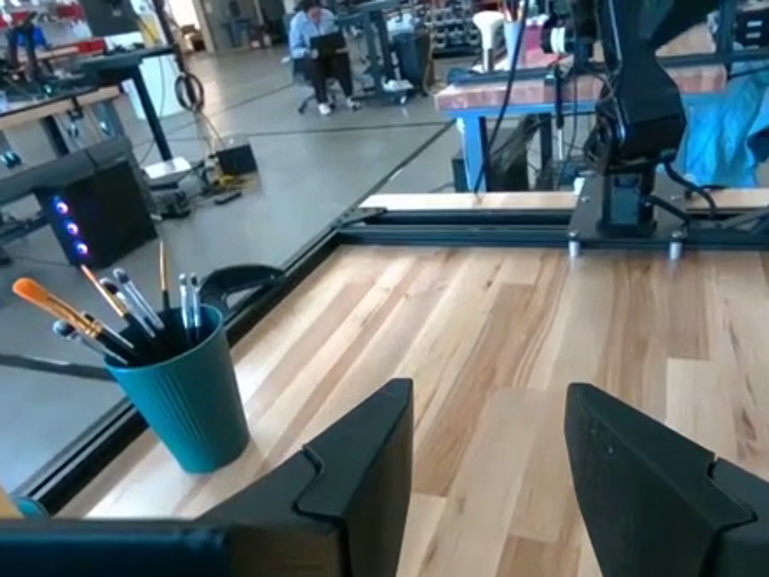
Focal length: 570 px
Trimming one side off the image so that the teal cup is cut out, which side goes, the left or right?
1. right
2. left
2.
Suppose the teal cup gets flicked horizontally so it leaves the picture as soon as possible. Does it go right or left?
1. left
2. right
1.
